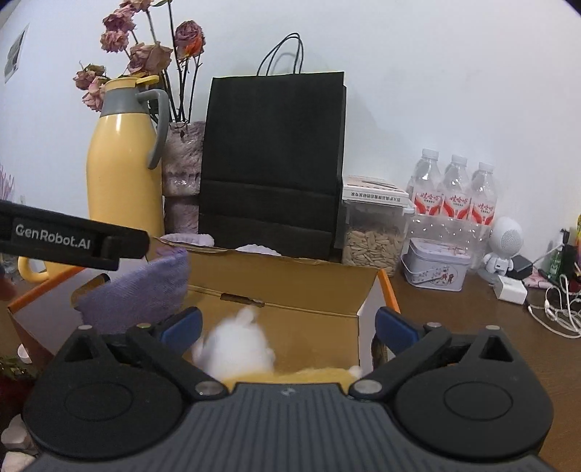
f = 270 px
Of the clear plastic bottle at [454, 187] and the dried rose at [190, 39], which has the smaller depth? dried rose
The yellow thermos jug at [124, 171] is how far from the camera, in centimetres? 34.7
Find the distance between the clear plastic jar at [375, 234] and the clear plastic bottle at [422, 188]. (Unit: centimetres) 13.5
